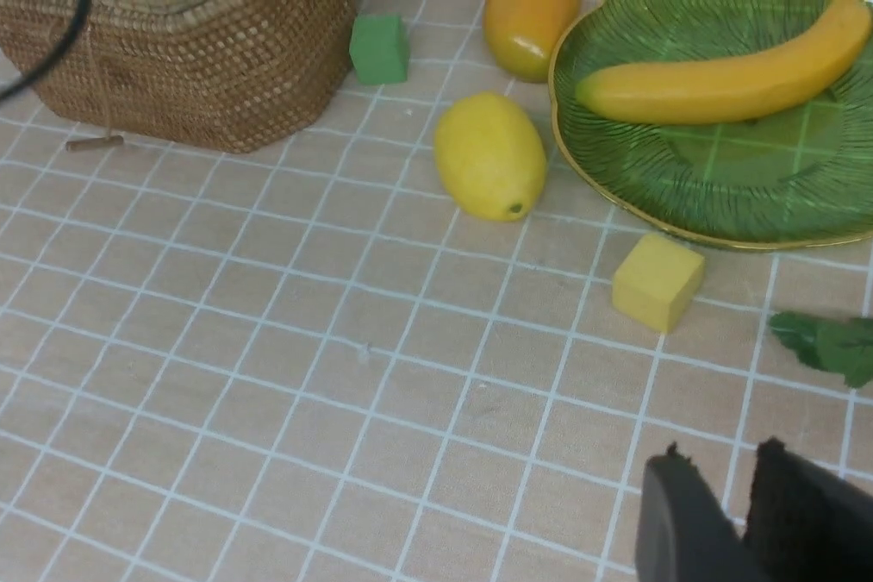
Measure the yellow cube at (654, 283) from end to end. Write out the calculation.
True span ≈ 4.6 cm
Edge pixels: (636, 319), (676, 243)
Span in the image = √((676 - 636)² + (319 - 243)²) = 86 px
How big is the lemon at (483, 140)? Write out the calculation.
True span ≈ 8.0 cm
Edge pixels: (469, 96), (511, 221)
Span in the image = √((511 - 469)² + (221 - 96)²) = 132 px
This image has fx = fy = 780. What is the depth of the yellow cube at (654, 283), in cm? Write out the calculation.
Distance = focal length · true span / span in the image = 780 · 4.6 / 86 = 41.7 cm
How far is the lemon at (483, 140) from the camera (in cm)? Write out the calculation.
Distance = focal length · true span / span in the image = 780 · 8.0 / 132 = 47.3 cm
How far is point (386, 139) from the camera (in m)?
0.554
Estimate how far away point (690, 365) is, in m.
0.426
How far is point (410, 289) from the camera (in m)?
0.487
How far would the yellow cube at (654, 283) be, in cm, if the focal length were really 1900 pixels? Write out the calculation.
Distance = focal length · true span / span in the image = 1900 · 4.6 / 86 = 101.6 cm
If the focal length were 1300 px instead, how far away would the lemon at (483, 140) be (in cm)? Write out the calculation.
Distance = focal length · true span / span in the image = 1300 · 8.0 / 132 = 78.8 cm
